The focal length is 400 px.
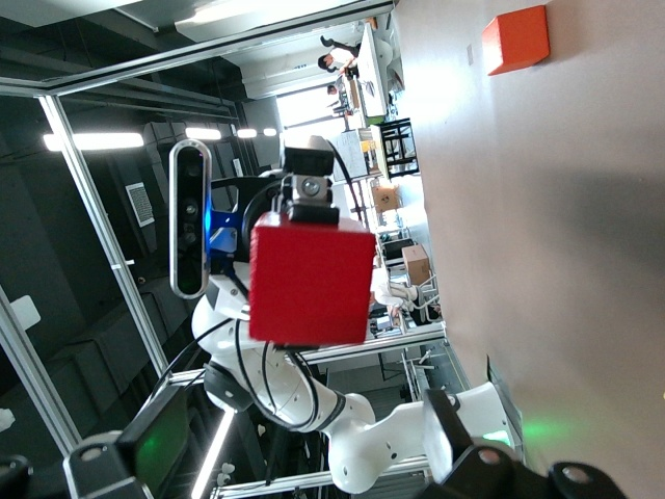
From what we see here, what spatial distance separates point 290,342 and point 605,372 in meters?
0.37

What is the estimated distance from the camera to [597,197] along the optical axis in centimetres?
36.3

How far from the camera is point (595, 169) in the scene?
1.171ft

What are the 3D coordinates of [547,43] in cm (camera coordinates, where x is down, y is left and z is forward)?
(-20.5, -20.9, 39.2)

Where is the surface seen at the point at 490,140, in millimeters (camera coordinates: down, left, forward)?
(-167, -236, 607)

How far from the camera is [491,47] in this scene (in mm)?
424

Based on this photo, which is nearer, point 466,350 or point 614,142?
point 614,142

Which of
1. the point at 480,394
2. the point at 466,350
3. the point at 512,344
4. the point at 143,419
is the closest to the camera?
the point at 143,419

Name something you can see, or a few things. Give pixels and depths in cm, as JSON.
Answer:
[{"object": "block", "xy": [311, 280], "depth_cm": 19.5}]

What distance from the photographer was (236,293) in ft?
1.11

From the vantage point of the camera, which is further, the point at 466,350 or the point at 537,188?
the point at 466,350

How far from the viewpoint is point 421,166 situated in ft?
4.11

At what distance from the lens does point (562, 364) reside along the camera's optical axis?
1.654 ft

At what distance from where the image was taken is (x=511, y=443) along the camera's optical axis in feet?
2.53

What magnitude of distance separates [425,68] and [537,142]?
22.18 inches

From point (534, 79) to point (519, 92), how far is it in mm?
44

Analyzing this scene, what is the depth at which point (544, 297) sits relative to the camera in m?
0.52
